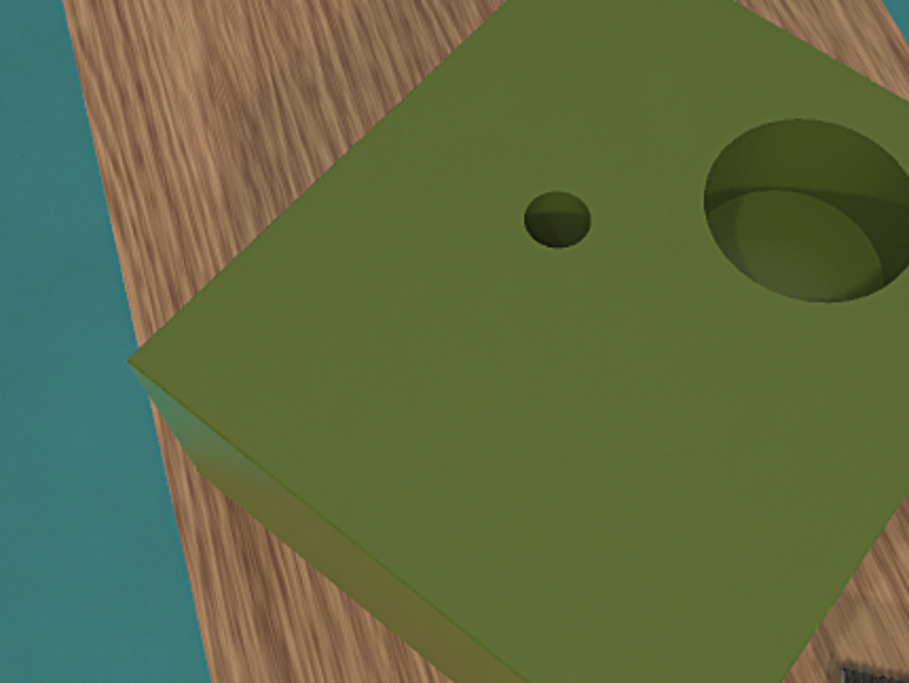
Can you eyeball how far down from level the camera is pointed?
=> roughly 63 degrees
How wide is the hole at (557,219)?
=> roughly 1.4 cm
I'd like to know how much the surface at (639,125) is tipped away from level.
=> roughly 0 degrees
